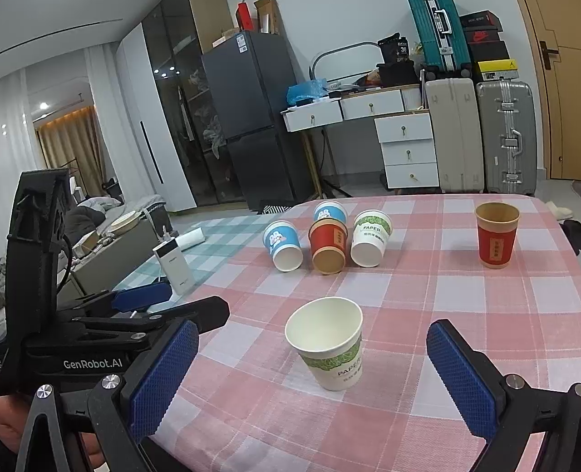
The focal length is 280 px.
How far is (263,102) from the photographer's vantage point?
1.893m

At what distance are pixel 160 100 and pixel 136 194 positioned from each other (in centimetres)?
117.1

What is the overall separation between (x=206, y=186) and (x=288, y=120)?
4.258 ft

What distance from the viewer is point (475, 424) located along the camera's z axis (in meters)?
0.058

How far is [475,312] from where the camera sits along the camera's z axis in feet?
0.956

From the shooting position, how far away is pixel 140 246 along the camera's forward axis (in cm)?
115.7

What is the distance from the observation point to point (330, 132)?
2287mm

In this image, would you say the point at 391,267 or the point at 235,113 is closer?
the point at 391,267

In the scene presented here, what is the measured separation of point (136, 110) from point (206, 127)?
1171 mm

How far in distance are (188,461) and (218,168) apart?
8.566 ft

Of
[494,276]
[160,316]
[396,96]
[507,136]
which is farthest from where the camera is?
[396,96]

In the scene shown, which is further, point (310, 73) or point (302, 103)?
point (310, 73)

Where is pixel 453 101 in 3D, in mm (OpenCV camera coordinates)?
(922, -793, 1271)

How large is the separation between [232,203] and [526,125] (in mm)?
2535

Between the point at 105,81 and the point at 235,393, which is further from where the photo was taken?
the point at 105,81

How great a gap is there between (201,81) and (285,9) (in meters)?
1.010

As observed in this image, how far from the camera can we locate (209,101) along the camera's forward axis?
2.275m

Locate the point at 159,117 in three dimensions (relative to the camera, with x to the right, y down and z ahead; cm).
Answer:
(-142.8, -127.8, 257.6)

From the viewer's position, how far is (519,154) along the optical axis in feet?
3.792

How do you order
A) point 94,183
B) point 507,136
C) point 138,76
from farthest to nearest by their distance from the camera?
point 94,183
point 138,76
point 507,136

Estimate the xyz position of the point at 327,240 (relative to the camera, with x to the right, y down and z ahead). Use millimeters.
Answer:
(61, 7, 467)

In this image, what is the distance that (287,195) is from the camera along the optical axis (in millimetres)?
2212

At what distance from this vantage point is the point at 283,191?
2217mm
